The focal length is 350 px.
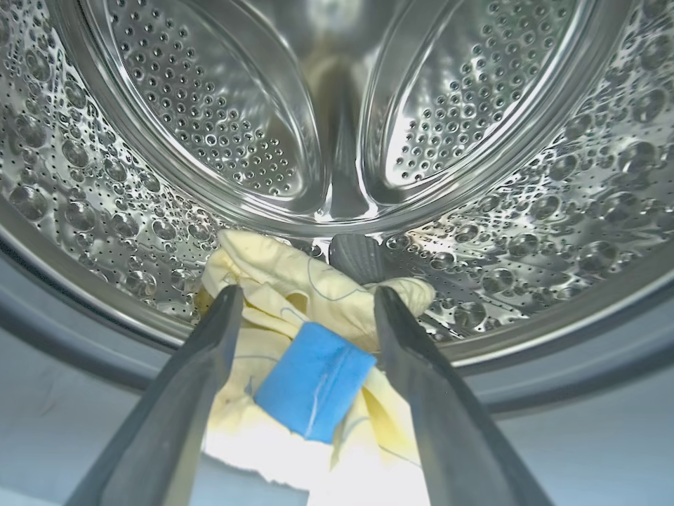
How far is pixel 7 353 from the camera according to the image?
0.436 ft

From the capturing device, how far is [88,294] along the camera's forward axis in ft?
0.584

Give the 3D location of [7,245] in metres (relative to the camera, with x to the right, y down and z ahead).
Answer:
(-0.153, -0.003, 0.145)

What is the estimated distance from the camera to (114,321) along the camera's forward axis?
0.597ft

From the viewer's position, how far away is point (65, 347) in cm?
15.6

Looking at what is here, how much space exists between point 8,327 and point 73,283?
3.9 cm

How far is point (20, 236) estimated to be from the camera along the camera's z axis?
152 millimetres

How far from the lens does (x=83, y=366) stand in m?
0.157

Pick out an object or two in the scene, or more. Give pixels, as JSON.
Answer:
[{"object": "pale-yellow garment", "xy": [281, 274]}, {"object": "steel drum", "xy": [210, 127]}]

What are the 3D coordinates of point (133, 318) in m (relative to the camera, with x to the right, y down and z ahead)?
(-0.117, 0.037, 0.190)

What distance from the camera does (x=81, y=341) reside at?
6.43 inches

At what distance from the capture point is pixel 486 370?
0.581 ft
